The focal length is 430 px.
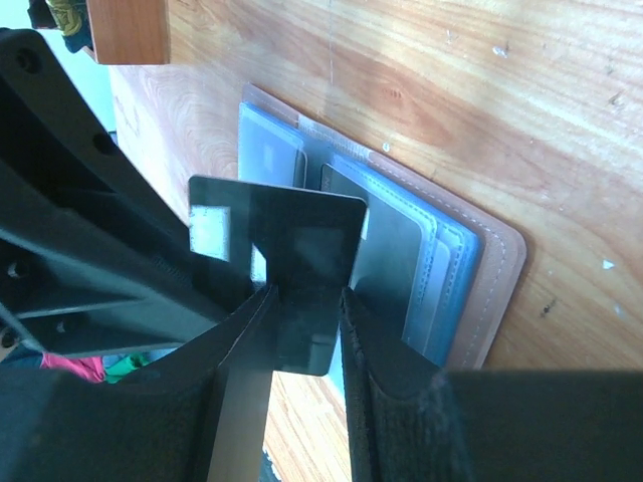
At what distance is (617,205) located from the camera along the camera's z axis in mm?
80

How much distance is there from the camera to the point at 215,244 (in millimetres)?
140

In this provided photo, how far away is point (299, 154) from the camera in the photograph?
0.16 meters

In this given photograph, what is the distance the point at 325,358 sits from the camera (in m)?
0.16

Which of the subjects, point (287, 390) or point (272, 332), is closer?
point (272, 332)

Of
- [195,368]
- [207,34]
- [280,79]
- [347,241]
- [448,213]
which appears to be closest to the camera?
[195,368]

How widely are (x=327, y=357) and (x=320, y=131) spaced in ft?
0.28

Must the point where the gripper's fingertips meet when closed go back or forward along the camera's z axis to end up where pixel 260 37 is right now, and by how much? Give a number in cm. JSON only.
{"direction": "forward", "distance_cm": 3.9}

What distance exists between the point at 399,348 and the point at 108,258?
9.6cm

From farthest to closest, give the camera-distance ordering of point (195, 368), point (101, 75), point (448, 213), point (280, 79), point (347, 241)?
point (101, 75) > point (280, 79) > point (347, 241) > point (448, 213) > point (195, 368)

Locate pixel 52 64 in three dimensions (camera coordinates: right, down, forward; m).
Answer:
(-0.089, -0.059, 0.142)

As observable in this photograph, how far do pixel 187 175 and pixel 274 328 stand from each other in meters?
0.23

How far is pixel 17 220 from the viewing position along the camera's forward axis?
0.409 ft

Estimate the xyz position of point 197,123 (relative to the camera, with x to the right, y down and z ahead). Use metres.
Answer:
(-0.083, -0.079, 0.289)

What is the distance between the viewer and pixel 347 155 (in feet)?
0.49

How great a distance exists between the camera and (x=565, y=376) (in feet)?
0.11

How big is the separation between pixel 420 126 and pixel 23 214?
0.12 m

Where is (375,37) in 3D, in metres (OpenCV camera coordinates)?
(0.016, -0.060, 0.127)

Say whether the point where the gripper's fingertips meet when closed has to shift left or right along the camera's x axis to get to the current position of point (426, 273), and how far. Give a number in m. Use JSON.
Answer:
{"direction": "right", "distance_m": 0.033}

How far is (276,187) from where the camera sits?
0.13 m

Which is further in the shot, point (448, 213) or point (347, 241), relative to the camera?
point (347, 241)

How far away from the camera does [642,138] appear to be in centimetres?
7.4

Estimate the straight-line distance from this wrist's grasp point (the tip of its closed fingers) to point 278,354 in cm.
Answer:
2.7

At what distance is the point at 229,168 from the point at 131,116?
12.37 inches

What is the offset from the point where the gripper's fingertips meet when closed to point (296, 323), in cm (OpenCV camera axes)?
(-0.3, 1.0, 0.3)

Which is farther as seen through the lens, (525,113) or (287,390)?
(287,390)

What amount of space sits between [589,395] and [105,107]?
2.442 feet
